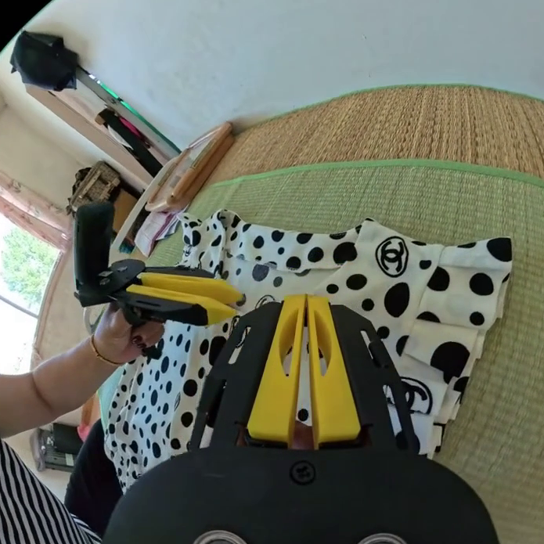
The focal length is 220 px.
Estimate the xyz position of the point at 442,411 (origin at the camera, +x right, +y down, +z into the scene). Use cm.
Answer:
(10.4, 8.3, 8.8)

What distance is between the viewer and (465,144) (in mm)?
165

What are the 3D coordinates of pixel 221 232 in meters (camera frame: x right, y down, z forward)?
(-0.081, -0.065, 0.350)

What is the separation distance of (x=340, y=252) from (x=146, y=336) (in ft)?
0.746

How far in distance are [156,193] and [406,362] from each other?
89.9cm

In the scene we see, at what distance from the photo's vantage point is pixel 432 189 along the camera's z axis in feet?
0.560

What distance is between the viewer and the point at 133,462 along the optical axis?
239mm

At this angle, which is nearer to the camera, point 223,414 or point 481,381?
point 223,414

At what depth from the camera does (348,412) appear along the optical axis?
0.056 m

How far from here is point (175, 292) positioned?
0.191 meters

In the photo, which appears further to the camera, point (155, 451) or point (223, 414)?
point (155, 451)

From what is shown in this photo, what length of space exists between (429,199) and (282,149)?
31.0 cm

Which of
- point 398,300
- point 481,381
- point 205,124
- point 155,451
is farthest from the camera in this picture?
point 205,124

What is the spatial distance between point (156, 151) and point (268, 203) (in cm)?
92.5

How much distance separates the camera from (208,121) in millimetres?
654

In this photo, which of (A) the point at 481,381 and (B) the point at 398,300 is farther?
(B) the point at 398,300

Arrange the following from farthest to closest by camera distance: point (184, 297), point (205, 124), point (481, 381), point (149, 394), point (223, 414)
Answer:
point (205, 124)
point (149, 394)
point (184, 297)
point (481, 381)
point (223, 414)

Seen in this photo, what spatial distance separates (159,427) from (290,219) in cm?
34.4

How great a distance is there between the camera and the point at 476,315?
97 mm

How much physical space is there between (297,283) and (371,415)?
169 mm

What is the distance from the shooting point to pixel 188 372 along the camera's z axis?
262 mm

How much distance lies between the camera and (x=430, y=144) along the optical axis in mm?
194

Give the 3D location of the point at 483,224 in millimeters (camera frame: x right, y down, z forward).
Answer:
(174, -49, 127)
